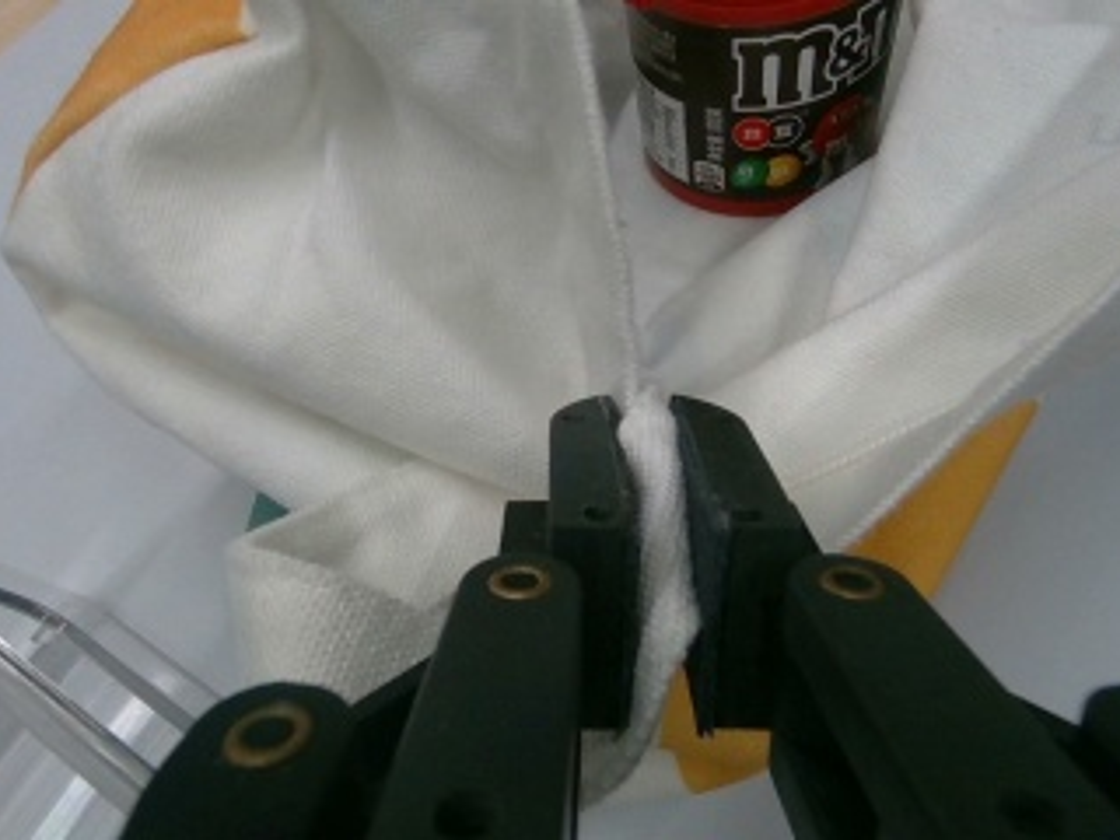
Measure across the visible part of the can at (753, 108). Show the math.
Physical size ≈ 5.8 cm
Edge pixels: (638, 108), (876, 108)
Size in pixels = 876 - 638 = 238 px
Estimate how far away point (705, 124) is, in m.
0.182
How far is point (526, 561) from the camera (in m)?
0.073
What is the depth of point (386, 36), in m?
0.101
